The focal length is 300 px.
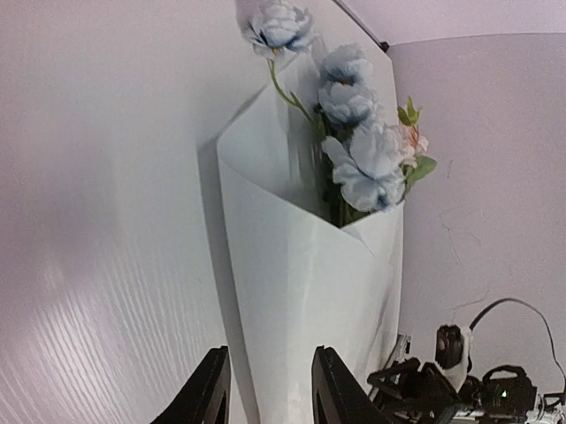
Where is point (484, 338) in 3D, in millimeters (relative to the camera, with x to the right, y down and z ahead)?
(527, 334, 584)

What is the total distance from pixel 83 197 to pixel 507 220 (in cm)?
73.3

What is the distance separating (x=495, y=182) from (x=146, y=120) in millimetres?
680

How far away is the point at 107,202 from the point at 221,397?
102mm

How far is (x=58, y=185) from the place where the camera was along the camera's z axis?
4.29 inches

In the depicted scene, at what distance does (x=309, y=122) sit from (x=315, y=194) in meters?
0.07

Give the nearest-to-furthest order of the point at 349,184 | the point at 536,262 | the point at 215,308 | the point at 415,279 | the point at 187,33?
the point at 187,33 → the point at 215,308 → the point at 349,184 → the point at 536,262 → the point at 415,279

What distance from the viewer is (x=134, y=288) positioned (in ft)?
0.46

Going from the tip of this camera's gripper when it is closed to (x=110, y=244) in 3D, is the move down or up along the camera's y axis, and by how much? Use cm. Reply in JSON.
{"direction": "up", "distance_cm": 3.4}

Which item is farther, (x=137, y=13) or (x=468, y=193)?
(x=468, y=193)

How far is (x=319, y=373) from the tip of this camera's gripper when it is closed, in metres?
0.02

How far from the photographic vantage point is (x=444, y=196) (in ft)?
2.02

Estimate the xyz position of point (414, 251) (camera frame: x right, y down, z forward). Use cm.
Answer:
(33.8, 10.9, 67.5)

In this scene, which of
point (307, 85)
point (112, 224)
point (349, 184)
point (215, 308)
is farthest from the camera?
point (307, 85)

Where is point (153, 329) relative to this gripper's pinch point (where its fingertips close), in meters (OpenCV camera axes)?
(-0.068, 0.017, 0.055)

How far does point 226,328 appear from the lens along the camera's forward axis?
7.76 inches

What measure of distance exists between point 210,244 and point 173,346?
68 millimetres

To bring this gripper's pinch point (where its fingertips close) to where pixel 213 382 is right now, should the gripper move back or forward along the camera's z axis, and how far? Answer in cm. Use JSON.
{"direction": "back", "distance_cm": 2.3}

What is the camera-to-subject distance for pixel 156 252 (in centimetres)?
15.2

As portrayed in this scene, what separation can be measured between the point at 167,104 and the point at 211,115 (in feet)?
0.11

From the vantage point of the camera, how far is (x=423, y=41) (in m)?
0.57

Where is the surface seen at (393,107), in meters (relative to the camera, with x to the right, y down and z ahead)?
(0.250, -0.211, 0.583)

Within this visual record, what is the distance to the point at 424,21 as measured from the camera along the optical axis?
475 mm

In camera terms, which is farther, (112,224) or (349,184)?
(349,184)

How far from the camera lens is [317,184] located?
0.30 meters

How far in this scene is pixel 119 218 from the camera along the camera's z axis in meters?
0.14

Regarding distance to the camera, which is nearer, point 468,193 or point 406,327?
point 468,193
